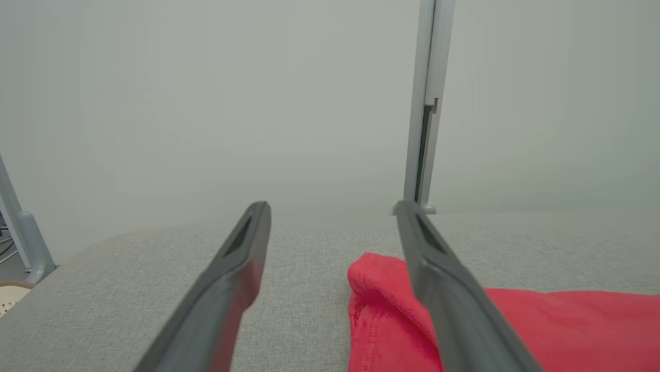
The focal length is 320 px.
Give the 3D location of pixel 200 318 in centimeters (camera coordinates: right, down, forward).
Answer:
(-2.7, 2.7, 6.6)

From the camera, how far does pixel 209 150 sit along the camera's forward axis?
0.762 metres

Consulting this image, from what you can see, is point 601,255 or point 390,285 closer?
point 390,285

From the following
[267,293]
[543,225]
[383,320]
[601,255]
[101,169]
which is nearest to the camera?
[383,320]

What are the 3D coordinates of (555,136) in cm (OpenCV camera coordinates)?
(53.6, -11.8, 73.0)

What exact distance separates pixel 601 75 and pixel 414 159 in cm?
45.2

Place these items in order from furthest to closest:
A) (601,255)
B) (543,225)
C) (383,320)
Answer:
(543,225) → (601,255) → (383,320)

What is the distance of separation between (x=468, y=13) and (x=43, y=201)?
1.101m

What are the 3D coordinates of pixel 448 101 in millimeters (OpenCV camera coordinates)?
(265, -188, 707)

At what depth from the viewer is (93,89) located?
2.311 feet

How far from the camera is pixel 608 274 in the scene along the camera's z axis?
0.333 meters

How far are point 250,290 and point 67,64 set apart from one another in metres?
0.860

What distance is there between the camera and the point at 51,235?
84.8 centimetres

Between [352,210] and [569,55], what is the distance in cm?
60.0

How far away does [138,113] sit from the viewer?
0.726 m

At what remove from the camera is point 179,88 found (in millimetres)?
707

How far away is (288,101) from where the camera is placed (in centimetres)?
72.0

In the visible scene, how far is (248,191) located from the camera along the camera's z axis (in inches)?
31.64

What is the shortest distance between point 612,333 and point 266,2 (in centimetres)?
72.5

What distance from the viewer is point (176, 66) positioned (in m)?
0.689

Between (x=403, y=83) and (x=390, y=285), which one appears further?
(x=403, y=83)

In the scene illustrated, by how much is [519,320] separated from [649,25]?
794 mm

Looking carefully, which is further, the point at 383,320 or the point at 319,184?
the point at 319,184
